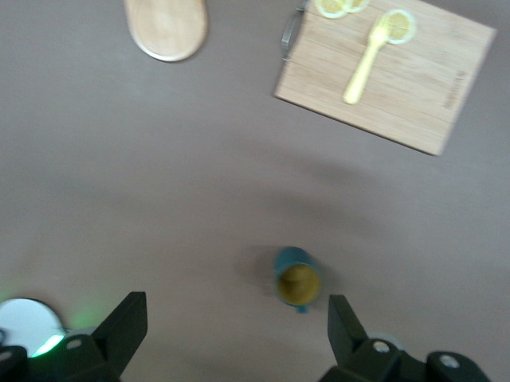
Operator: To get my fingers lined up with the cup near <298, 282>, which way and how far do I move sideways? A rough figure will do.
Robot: About 9 centimetres to the right, I think.
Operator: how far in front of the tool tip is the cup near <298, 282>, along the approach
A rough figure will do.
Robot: Something like 40 centimetres.
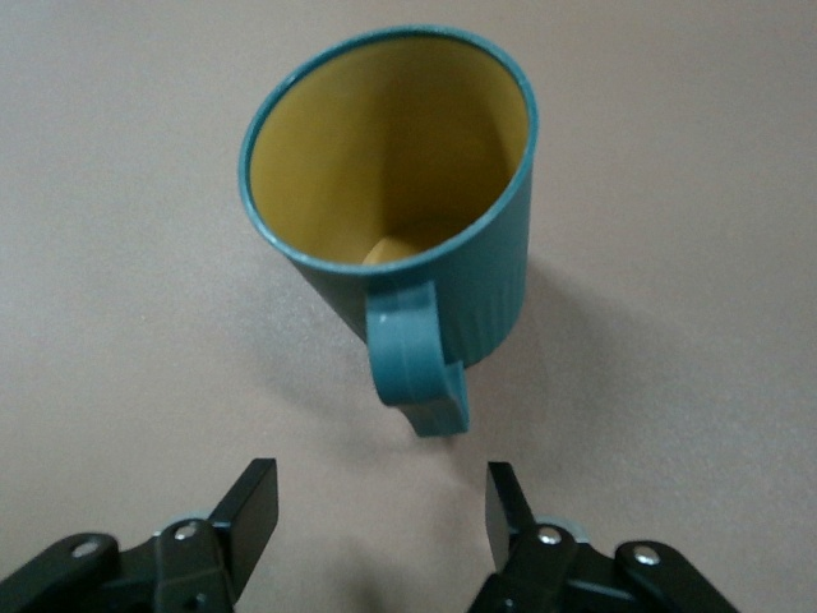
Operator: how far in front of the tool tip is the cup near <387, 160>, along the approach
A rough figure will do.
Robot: Something like 3 centimetres.
